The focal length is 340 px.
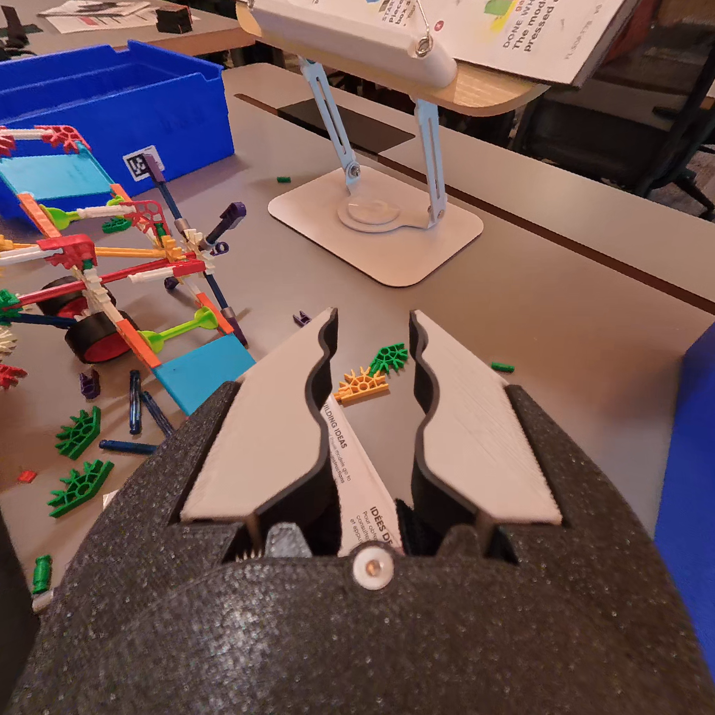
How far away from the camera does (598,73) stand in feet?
3.17

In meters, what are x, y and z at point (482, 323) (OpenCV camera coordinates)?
(0.114, -0.030, 0.301)

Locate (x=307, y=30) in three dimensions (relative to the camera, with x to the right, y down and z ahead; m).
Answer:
(-0.038, -0.252, 0.260)

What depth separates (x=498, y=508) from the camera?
2.48 inches

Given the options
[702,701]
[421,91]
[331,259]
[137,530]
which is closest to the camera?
[702,701]

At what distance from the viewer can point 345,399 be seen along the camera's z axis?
25.5 centimetres

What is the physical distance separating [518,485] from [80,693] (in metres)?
0.07

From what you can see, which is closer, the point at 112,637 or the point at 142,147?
the point at 112,637

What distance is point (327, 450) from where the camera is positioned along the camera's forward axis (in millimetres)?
76

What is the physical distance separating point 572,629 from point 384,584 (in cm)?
2.6

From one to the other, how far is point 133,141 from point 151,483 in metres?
0.49

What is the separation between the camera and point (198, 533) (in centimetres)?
6.2

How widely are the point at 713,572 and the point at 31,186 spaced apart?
43.7cm

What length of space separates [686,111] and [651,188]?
0.25 metres

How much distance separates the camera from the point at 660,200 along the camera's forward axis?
1.83 metres

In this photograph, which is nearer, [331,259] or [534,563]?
[534,563]

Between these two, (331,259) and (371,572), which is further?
(331,259)

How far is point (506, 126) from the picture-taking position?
185.5cm

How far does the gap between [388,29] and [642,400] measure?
1.039ft

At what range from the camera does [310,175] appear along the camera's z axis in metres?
0.47

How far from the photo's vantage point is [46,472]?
23.6 centimetres

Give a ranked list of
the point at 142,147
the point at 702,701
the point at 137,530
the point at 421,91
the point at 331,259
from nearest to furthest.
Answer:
the point at 702,701 < the point at 137,530 < the point at 421,91 < the point at 331,259 < the point at 142,147

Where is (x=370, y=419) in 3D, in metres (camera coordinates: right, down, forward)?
(0.011, 0.045, 0.250)
